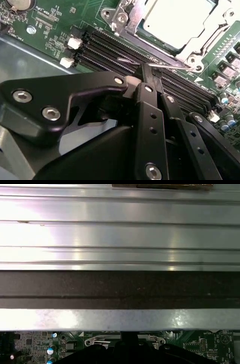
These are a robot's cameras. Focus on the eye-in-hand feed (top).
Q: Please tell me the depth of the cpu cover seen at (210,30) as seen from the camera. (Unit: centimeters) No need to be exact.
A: Looks like 15 centimeters.
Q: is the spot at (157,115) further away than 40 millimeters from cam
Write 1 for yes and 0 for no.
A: 1
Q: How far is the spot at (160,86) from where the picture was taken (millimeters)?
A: It's about 135 millimeters away.
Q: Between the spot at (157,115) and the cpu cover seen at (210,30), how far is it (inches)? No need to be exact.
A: I get 4 inches.
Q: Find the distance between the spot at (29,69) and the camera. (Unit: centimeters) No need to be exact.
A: About 17 centimeters.
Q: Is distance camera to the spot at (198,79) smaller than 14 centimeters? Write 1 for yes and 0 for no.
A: 0
